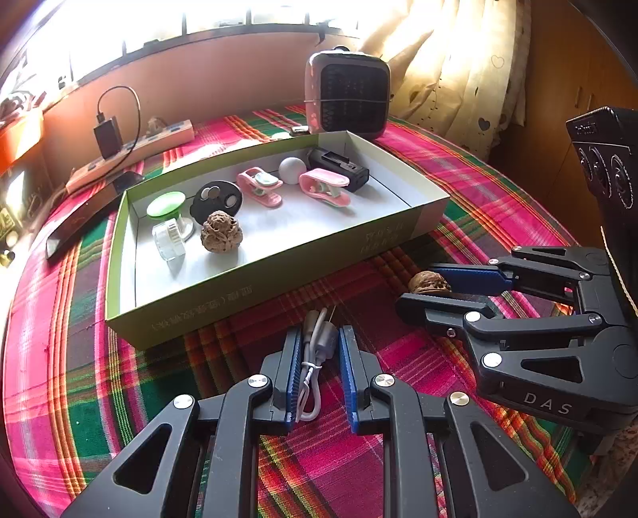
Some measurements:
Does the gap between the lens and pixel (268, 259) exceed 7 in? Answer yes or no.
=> no
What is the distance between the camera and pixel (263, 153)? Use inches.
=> 8.5
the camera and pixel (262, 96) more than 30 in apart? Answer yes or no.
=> no
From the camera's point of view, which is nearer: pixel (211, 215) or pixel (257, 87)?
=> pixel (211, 215)
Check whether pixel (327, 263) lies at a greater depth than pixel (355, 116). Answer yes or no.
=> no
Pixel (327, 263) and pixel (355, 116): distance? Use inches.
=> 9.6
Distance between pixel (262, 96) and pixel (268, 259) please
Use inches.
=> 20.5
